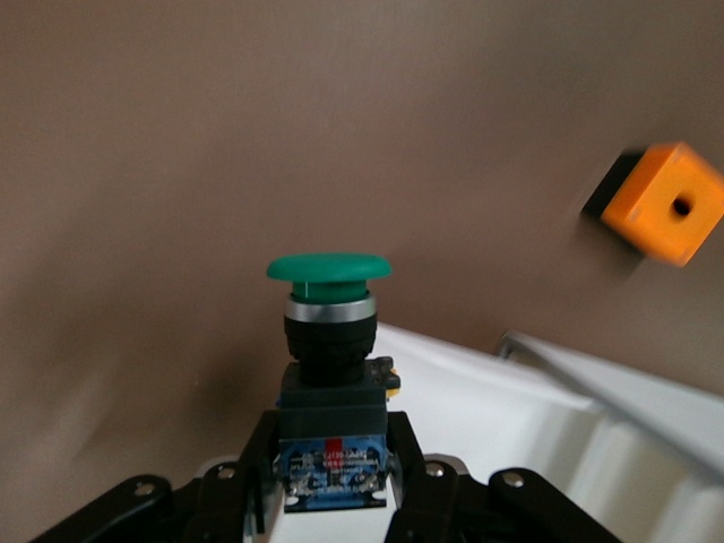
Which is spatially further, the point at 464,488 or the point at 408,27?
the point at 408,27

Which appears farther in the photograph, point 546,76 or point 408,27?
point 546,76

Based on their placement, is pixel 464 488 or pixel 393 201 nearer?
pixel 464 488

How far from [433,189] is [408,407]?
19.8 centimetres

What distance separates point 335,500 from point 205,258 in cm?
29.2

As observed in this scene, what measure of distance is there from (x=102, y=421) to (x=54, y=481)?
7.4 cm

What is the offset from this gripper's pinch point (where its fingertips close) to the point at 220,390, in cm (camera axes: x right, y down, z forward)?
(-12.4, 5.0, 24.3)

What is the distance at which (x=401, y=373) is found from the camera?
1.286 ft

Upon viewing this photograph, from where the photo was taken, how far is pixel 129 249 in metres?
0.370

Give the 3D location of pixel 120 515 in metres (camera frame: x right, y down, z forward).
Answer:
(-0.055, 0.055, 0.098)

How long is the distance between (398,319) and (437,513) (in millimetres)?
322

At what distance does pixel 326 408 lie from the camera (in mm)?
128

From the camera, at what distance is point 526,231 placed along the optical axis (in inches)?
16.45

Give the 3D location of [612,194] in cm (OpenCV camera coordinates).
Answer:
(22.8, -7.3, 40.0)

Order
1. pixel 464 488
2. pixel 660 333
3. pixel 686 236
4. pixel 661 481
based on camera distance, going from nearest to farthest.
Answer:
pixel 464 488 < pixel 661 481 < pixel 686 236 < pixel 660 333

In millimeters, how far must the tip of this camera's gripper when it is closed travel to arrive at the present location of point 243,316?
253

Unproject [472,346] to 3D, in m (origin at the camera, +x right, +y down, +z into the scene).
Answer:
(0.107, 0.073, 0.435)

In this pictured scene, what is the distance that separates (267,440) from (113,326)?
31.0 centimetres

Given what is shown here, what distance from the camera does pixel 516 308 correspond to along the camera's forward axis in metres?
0.433

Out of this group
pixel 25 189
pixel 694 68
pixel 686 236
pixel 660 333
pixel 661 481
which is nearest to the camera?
pixel 661 481

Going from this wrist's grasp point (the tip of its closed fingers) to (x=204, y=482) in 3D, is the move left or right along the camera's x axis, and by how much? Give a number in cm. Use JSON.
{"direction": "left", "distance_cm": 3.0}

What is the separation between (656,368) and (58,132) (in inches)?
24.18

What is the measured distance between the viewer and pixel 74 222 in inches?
14.13

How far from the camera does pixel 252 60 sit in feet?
1.160

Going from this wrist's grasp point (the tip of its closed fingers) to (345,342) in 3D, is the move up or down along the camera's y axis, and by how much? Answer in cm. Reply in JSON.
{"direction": "up", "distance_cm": 4.0}

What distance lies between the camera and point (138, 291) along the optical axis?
378 mm

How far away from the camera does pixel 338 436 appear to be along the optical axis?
5.09 inches
